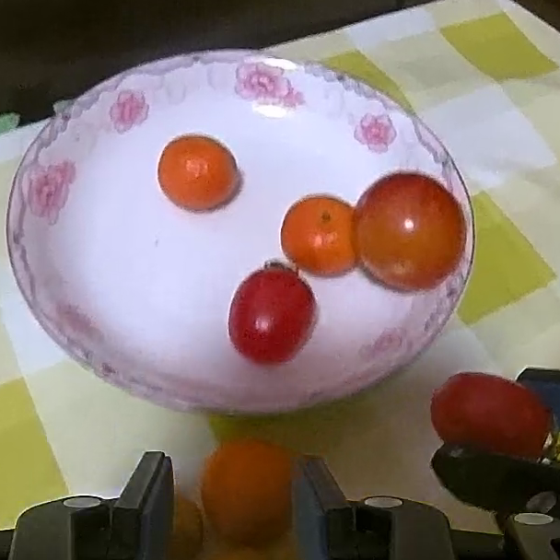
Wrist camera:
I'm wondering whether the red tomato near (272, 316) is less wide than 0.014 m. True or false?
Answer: false
